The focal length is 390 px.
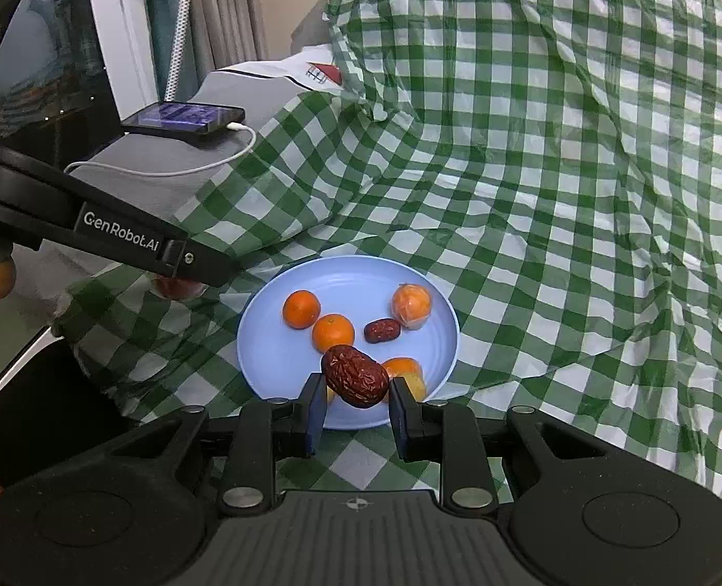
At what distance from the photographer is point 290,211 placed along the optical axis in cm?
42.0

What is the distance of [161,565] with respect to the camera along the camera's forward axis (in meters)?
0.037

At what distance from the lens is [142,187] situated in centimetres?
32.2

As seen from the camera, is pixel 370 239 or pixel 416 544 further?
pixel 370 239

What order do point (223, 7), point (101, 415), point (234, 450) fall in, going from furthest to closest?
point (223, 7) → point (101, 415) → point (234, 450)

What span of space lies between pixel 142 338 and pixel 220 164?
0.641 ft

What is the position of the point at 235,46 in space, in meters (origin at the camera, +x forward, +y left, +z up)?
(0.838, 0.331, 0.652)

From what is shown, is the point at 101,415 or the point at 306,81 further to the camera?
the point at 306,81

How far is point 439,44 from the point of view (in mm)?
548

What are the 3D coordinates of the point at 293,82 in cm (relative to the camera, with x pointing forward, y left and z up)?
(49.5, 9.6, 30.3)

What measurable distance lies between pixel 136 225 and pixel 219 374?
244 mm

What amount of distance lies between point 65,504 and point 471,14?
0.724 m

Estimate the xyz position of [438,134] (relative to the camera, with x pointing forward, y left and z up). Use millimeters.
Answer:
(616, -132, 271)

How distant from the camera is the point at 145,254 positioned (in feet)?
0.390

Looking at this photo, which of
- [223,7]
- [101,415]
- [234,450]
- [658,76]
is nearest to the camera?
[234,450]

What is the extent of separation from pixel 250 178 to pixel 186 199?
7.9 cm

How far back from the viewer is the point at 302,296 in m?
0.359

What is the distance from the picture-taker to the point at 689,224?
0.413 meters

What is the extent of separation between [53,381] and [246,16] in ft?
3.281

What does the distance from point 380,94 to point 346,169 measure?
173 mm

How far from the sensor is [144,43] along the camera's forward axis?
0.763m

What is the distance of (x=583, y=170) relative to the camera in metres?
0.497

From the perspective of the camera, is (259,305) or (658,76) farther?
(658,76)
